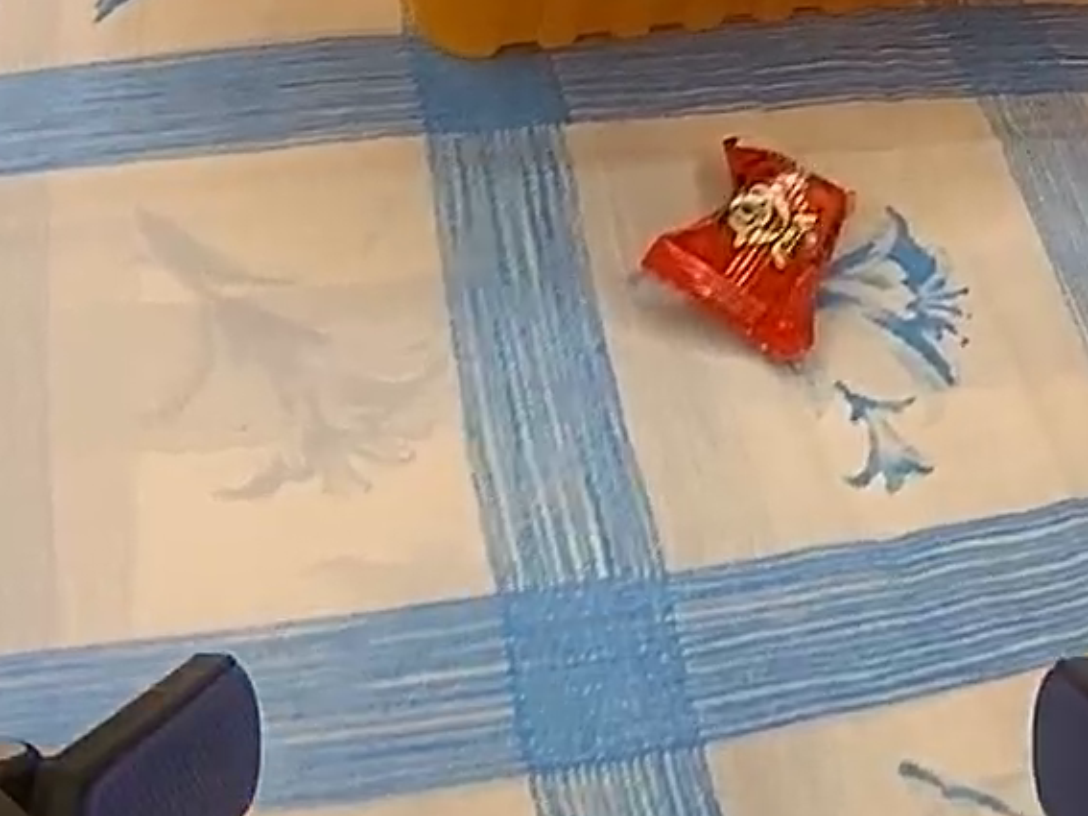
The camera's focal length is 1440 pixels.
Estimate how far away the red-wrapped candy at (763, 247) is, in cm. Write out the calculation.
Actual size ≈ 3.1 cm
Opposite edges: (717, 316), (814, 173)
Apparent size = √((814 − 717)² + (316 − 173)²) = 173 px
Depth = focal length × actual size ÷ apparent size = 1440 × 3.1 ÷ 173 = 25.8 cm
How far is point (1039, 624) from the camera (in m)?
0.225
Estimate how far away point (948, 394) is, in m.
0.249
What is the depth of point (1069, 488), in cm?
24.1
